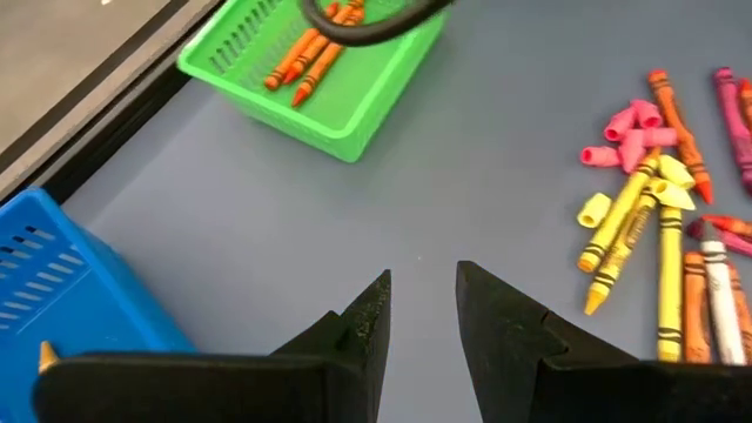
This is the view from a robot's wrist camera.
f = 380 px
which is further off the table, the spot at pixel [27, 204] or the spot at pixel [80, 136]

spot at pixel [27, 204]

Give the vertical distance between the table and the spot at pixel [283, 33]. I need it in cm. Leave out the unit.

1.9

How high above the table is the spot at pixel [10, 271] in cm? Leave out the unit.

3.6

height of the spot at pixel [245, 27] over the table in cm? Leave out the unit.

4.3

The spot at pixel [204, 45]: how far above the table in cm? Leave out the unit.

5.6

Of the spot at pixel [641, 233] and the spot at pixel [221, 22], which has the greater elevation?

spot at pixel [221, 22]

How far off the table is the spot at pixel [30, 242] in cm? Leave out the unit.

4.2

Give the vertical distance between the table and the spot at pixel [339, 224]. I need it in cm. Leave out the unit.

0.0

